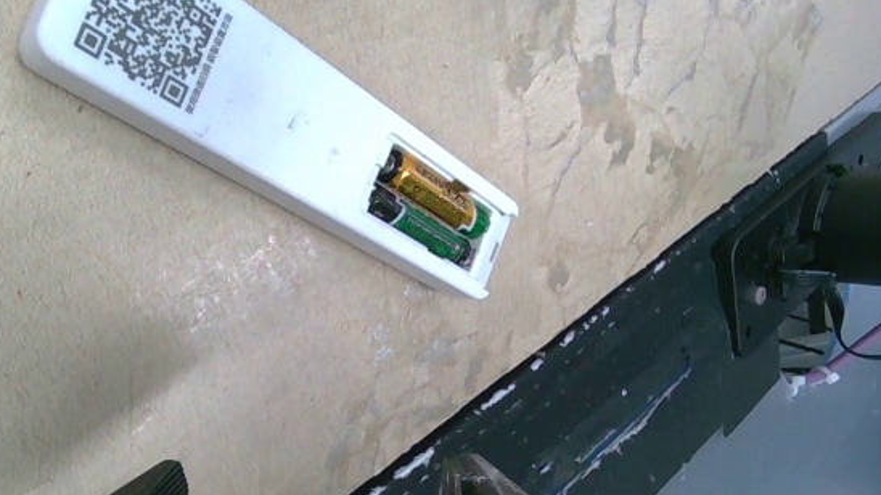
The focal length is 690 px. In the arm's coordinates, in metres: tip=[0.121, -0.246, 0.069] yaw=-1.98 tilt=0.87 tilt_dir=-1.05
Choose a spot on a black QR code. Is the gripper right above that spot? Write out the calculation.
Black QR code: at (151, 28)
Spot straight below the gripper: (204, 403)
Gap right in the picture ≈ -0.021 m
Gap up in the picture ≈ 0.091 m
Picture right, in the arm's axes = (cos(yaw), sin(yaw)) = (cos(-1.98), sin(-1.98)) = (-0.398, -0.917)
Picture up, in the arm's axes = (-sin(yaw), cos(yaw)) = (0.917, -0.398)
Move = gap right * picture right + gap up * picture up = -0.021 * (-0.398, -0.917) + 0.091 * (0.917, -0.398) = (0.092, -0.017) m
Target = tip + move = (0.121, -0.246) + (0.092, -0.017) = (0.213, -0.263) m
Length of the move = sqrt(0.092^2 + (-0.017)^2) = 0.094 m
Lined up (within 0.02 m)? 0.094 >= 0.02, so no
